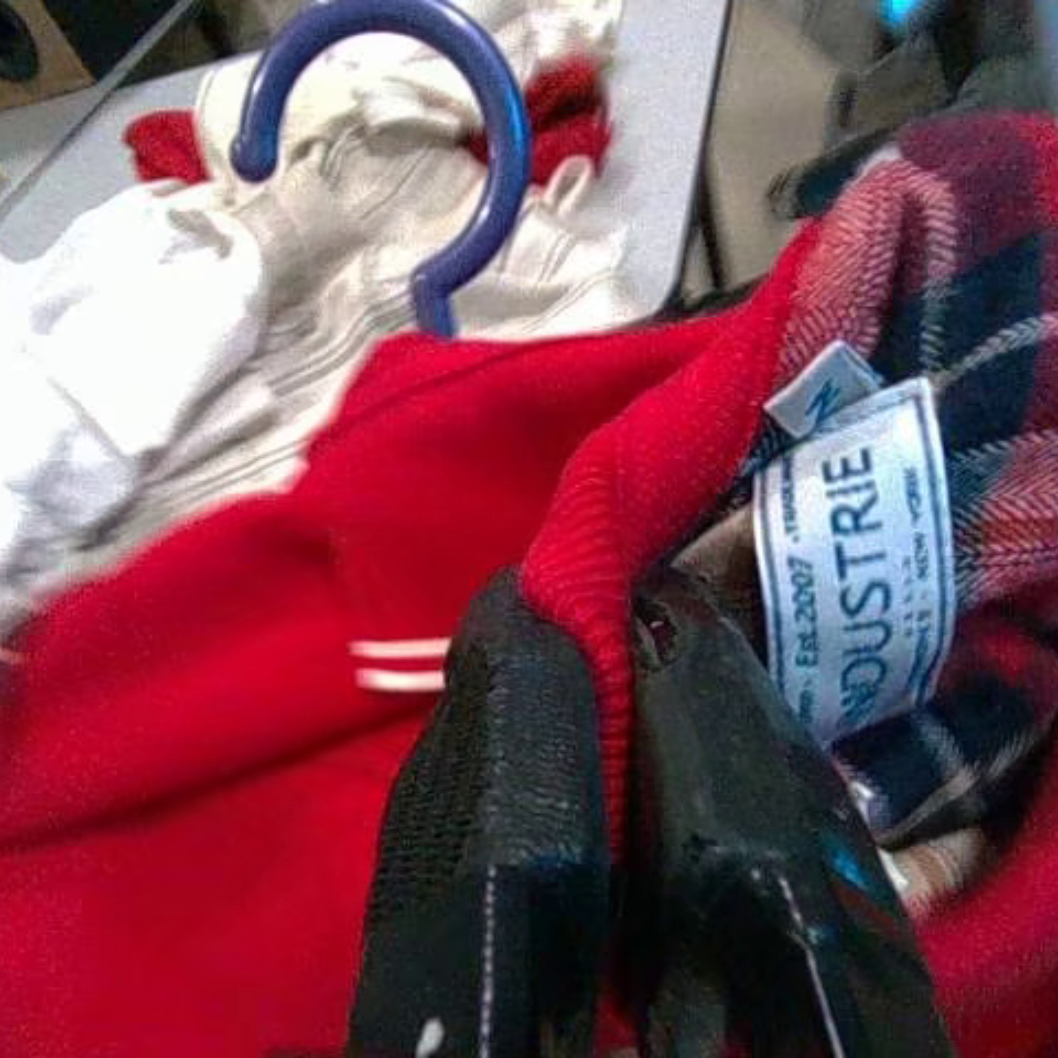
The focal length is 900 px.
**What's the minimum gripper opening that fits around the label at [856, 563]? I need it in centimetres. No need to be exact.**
around 2cm

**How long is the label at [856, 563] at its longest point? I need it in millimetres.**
around 32mm

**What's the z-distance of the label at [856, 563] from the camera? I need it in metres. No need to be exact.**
around 0.09m

